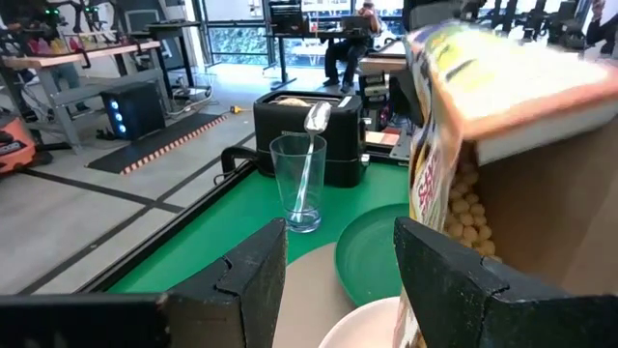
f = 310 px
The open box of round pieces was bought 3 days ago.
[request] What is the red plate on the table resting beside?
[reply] The plate on the table is actually green, not red, and it is beside the open cardboard box.
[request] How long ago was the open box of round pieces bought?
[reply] 3 days ago
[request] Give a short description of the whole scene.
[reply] A black gripper reaches over a table with a green surface, where there is a clear glass holding a spoon, a green plate, a pale bowl and an open box of small round pieces. A black appliance stands behind the glass. In the background is a bright workspace with desks, large windows and a seated person.
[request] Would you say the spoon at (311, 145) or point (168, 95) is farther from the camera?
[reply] Point (168, 95) is the farther one.
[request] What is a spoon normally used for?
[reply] A spoon is normally used for eating, stirring or scooping food.
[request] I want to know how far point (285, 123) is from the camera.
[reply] Looks like 61.2 cm.
